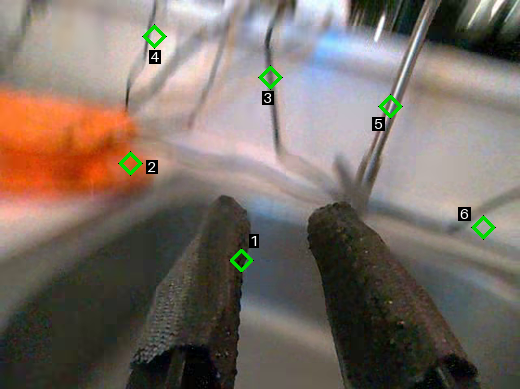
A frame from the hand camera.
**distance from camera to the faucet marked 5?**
40 cm

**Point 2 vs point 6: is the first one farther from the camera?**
no

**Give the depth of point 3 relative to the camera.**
41 cm

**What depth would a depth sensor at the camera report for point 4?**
49 cm

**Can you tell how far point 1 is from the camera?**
8 cm

